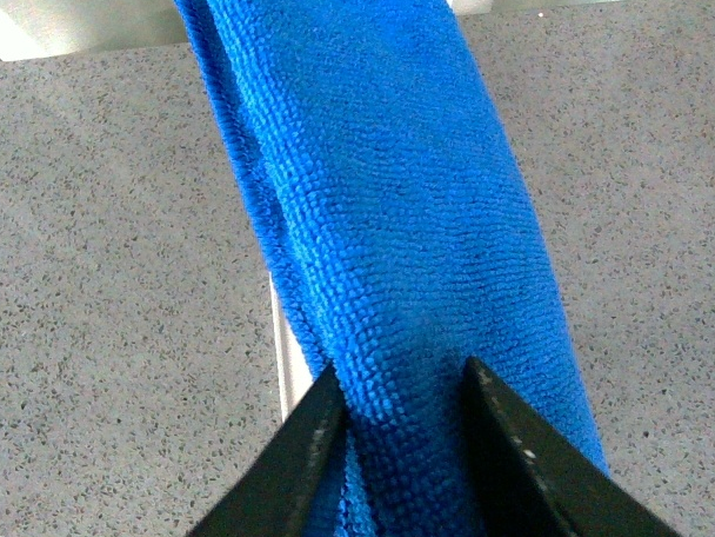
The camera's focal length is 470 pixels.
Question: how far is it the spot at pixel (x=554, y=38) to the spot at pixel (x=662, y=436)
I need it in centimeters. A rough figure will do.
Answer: 27 centimeters

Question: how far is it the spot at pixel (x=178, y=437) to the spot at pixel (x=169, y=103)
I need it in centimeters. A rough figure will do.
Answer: 22 centimeters

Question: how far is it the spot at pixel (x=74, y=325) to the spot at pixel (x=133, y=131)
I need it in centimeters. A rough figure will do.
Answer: 13 centimeters

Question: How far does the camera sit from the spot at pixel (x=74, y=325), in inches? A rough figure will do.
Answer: 10 inches

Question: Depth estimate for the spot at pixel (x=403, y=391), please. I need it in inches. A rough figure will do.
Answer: 3 inches

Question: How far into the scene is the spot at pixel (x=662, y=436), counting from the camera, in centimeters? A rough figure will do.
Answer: 24 centimeters

